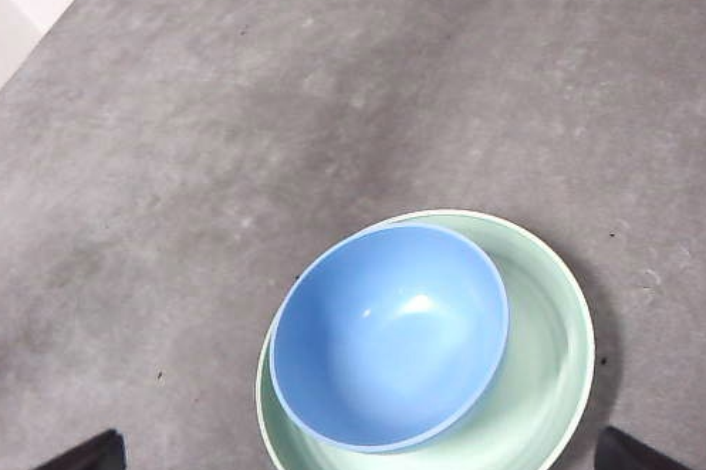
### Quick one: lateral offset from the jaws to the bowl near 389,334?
Right 1.9 cm

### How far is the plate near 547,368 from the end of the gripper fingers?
25.7 cm

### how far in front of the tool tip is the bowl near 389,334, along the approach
26.5 cm

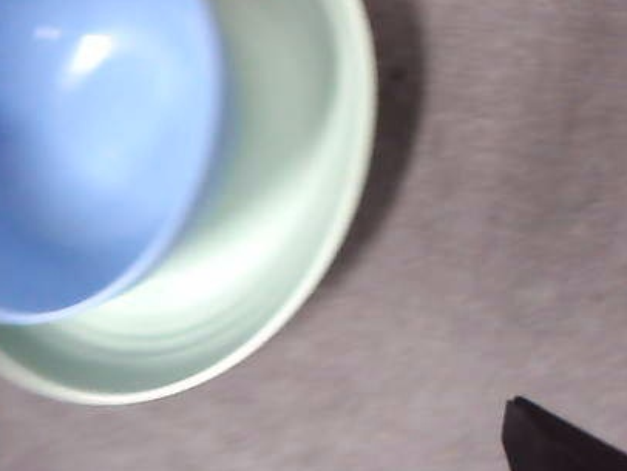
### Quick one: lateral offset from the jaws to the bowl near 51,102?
Left 8.3 cm

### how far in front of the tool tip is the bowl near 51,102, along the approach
19.2 cm

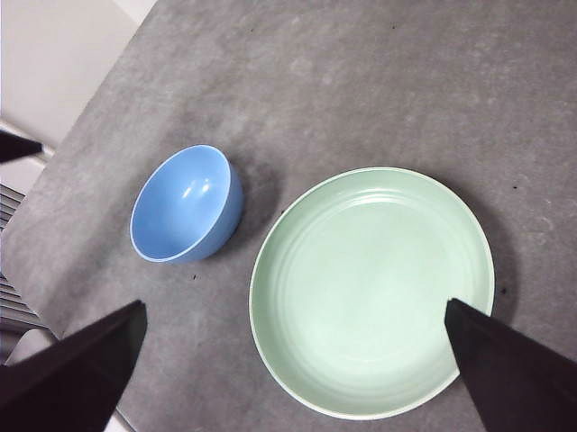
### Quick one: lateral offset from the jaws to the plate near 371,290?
Right 6.1 cm

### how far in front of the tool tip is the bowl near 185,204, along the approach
35.6 cm

